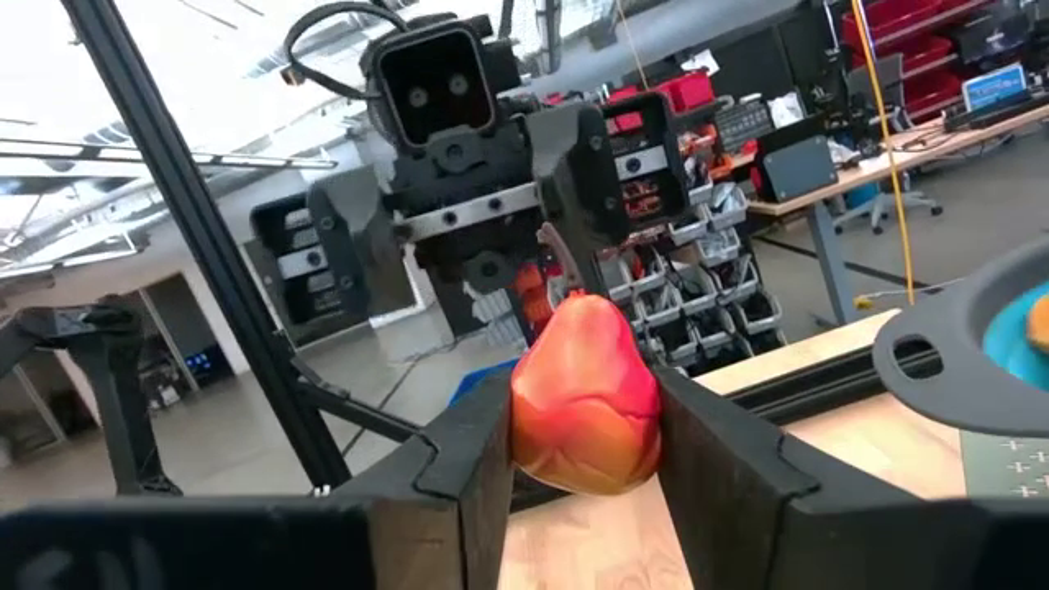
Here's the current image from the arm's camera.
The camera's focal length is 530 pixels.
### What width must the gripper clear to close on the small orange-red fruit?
27 mm.

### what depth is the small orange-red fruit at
89 mm.

